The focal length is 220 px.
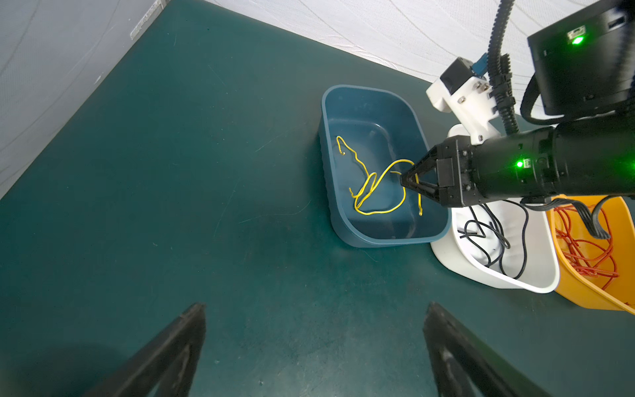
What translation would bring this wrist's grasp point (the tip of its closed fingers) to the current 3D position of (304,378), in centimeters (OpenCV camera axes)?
(-0.9, 14.0, 14.8)

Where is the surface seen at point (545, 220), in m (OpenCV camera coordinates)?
(0.352, 0.043, 0.335)

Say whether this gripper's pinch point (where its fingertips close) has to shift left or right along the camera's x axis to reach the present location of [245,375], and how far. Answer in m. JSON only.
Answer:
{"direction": "left", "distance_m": 0.070}

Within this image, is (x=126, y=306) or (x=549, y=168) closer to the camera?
(x=549, y=168)

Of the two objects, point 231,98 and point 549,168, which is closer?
point 549,168

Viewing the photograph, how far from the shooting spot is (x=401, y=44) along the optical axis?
19.83 inches

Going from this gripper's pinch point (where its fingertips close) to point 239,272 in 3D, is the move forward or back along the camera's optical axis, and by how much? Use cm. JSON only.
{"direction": "forward", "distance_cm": 17.7}

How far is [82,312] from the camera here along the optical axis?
22.3 cm

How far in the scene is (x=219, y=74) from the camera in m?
0.398

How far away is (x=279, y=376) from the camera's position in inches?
9.37

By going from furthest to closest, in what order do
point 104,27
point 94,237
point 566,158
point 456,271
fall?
point 104,27 → point 456,271 → point 94,237 → point 566,158

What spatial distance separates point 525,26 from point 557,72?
0.459 m

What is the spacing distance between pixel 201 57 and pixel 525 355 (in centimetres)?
67.4

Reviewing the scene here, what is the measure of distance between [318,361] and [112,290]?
0.235 meters

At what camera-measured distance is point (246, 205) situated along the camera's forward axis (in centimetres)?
30.9

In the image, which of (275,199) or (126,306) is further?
(275,199)

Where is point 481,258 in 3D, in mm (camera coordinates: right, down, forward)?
(271, 102, 356)

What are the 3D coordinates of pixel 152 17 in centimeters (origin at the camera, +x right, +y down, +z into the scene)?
(-30.8, -31.2, 42.7)

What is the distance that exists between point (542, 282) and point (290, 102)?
454mm

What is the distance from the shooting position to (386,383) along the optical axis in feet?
0.843

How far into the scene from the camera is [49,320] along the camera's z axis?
21.6cm

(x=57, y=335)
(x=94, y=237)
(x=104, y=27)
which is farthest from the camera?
(x=104, y=27)

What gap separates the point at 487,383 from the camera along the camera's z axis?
0.063 meters

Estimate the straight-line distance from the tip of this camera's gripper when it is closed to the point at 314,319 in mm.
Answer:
198

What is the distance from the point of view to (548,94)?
155 mm

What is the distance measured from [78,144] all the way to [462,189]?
0.467 m

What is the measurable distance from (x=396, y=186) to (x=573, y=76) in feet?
0.799
